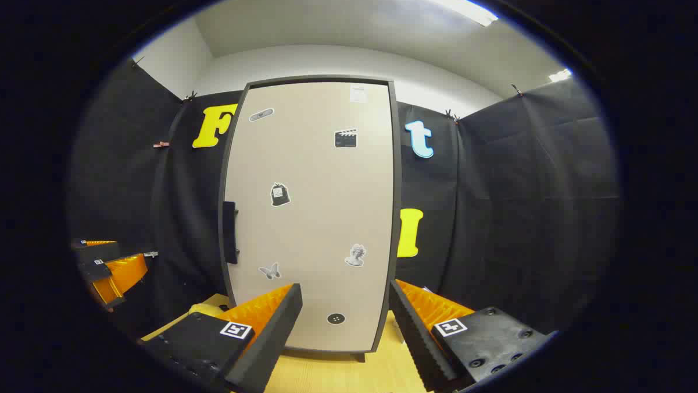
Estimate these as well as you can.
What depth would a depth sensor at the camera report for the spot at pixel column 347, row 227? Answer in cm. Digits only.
31.8
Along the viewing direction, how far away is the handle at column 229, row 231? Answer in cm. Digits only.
29.9
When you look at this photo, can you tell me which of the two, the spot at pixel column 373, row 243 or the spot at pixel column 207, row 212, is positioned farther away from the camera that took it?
spot at pixel column 207, row 212
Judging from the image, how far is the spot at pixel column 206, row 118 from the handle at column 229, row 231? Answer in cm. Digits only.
89.3
